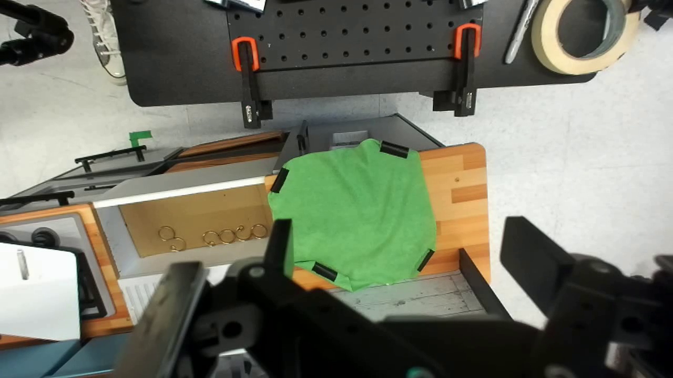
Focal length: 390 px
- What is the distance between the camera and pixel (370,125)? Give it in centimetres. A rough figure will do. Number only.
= 111
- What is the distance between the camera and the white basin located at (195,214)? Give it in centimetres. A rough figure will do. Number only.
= 82
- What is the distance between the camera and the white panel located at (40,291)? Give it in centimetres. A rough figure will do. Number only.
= 73
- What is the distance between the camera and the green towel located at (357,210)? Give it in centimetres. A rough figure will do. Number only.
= 71
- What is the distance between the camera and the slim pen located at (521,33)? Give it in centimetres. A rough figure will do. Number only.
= 50
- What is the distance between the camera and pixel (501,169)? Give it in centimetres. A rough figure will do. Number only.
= 135
